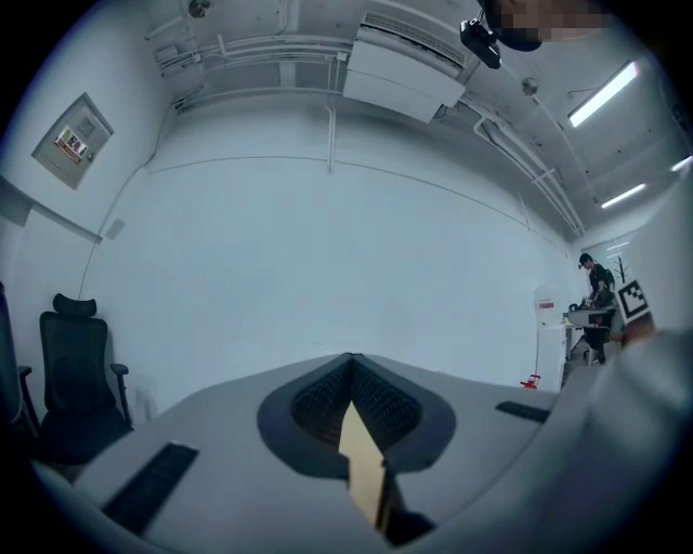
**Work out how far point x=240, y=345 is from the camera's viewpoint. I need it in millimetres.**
677 mm.

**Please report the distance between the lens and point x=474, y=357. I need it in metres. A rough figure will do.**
0.92 m.

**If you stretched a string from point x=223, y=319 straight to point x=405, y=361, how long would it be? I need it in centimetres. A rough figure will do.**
98 cm.

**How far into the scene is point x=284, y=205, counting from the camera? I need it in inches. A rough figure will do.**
34 in.

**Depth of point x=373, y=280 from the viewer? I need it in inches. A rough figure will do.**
35 in.

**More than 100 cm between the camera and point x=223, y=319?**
No.

